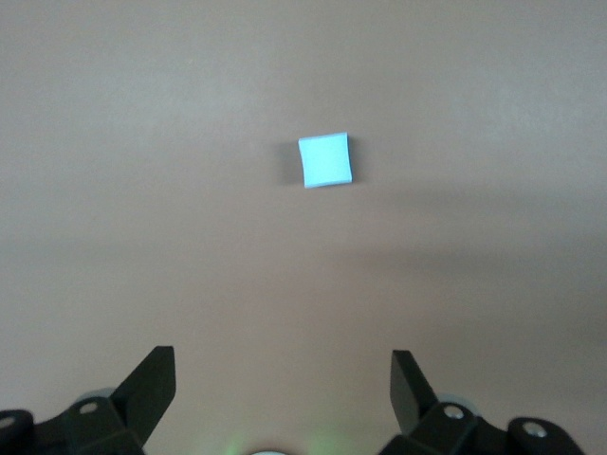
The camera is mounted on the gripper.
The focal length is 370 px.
What's the distance to the spot at pixel (266, 101) from the camera position? (in cm)
Answer:
Its depth is about 50.2 centimetres.
How far does the blue block lie from the point of view of this shot? (in cm)
Answer:
Looks like 47.0 centimetres.
